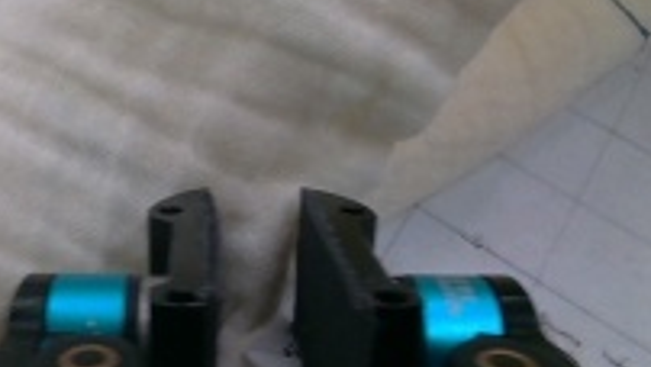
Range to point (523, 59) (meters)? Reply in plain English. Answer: The depth of point (523, 59) is 0.138 meters.
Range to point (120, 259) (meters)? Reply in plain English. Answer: The depth of point (120, 259) is 0.094 meters.
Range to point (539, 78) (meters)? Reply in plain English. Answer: The depth of point (539, 78) is 0.137 meters.
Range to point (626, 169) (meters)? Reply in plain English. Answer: The depth of point (626, 169) is 0.148 meters.
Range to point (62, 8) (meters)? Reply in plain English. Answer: The depth of point (62, 8) is 0.098 meters.
